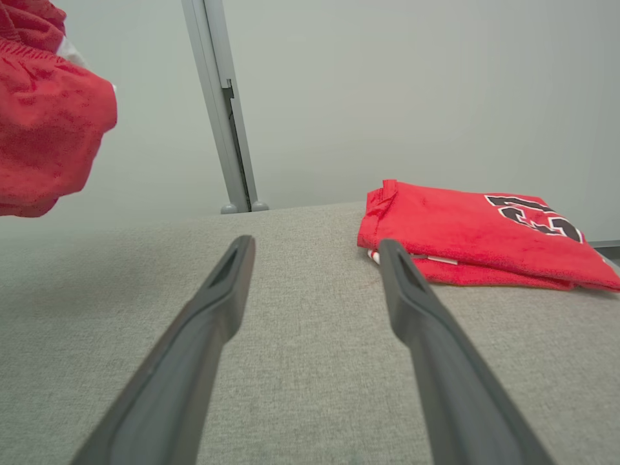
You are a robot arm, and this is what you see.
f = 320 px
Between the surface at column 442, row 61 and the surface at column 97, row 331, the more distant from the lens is the surface at column 442, row 61.
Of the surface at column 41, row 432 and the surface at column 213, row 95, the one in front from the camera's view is the surface at column 41, row 432.
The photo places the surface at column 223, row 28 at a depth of 541 millimeters.
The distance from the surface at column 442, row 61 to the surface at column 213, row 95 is 432 millimeters.
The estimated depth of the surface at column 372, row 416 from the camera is 180 millimeters.
